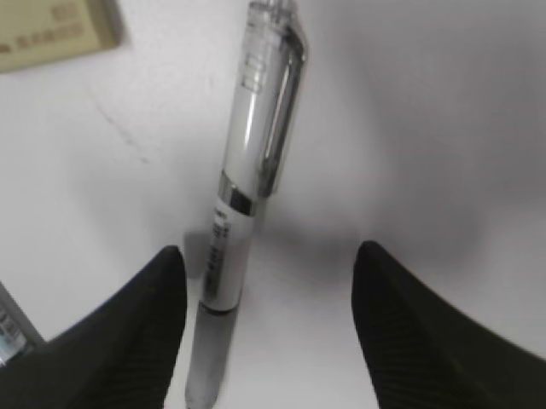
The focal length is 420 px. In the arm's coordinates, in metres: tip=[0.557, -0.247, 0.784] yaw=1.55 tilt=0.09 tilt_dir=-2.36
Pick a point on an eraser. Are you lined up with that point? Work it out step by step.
Eraser: at (40, 30)
Going straight down, the gripper lands at: (271, 263)
Error right in the picture: about -0.052 m
Error up in the picture: about 0.066 m
Picture right, in the arm's axes = (cos(yaw), sin(yaw)) = (cos(1.55), sin(1.55)) = (0.021, 1.000)
Picture up, in the arm's axes = (-sin(yaw), cos(yaw)) = (-1.000, 0.021)
Move = error right * picture right + error up * picture up = -0.052 * (0.021, 1.000) + 0.066 * (-1.000, 0.021) = (-0.067, -0.051) m
Target = tip + move = (0.557, -0.247) + (-0.067, -0.051) = (0.490, -0.298) m
Length of the move = sqrt((-0.067)^2 + (-0.051)^2) = 0.084 m
Lined up (within 0.02 m)? 0.084 >= 0.02, so no
